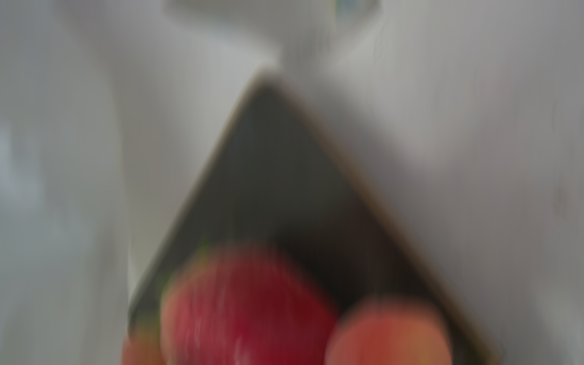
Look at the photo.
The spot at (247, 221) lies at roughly 16.2 centimeters from the camera.
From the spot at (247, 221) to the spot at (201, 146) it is 6.2 centimeters.
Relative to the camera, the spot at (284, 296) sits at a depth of 12.3 centimeters.
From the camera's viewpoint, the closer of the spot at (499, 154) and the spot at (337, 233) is the spot at (499, 154).
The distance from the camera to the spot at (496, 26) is 9.5 centimeters.
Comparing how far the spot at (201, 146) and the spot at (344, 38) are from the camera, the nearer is the spot at (344, 38).
